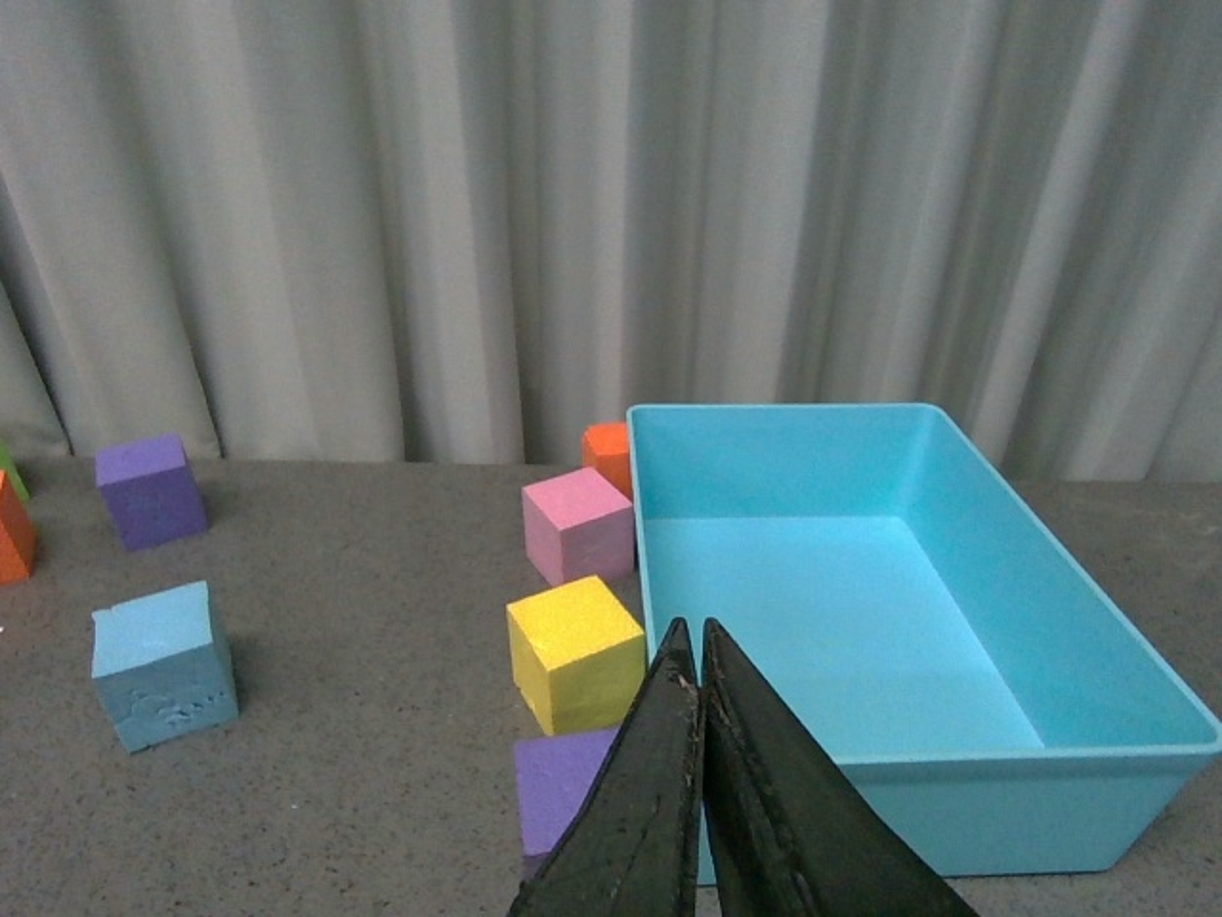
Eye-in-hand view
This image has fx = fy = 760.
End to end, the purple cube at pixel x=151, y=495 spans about 83 millimetres.
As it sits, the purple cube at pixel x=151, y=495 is 67 millimetres tall.
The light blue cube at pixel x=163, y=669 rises 65 millimetres from the work surface.
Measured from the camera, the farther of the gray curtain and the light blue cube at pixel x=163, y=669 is the gray curtain.
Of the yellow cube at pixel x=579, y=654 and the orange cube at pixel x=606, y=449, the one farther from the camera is the orange cube.
